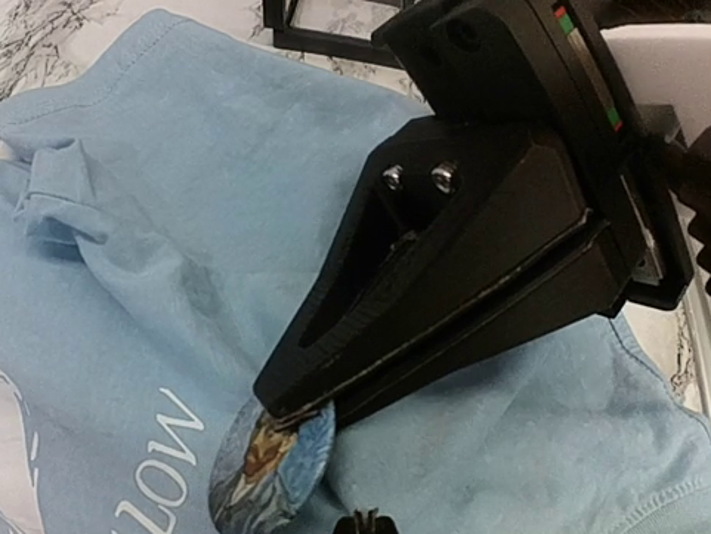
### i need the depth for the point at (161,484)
5.0 in

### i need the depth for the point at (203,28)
8.5 in

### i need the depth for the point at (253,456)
4.1 in

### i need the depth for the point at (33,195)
5.3 in

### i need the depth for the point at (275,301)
6.2 in

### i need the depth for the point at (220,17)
9.3 in

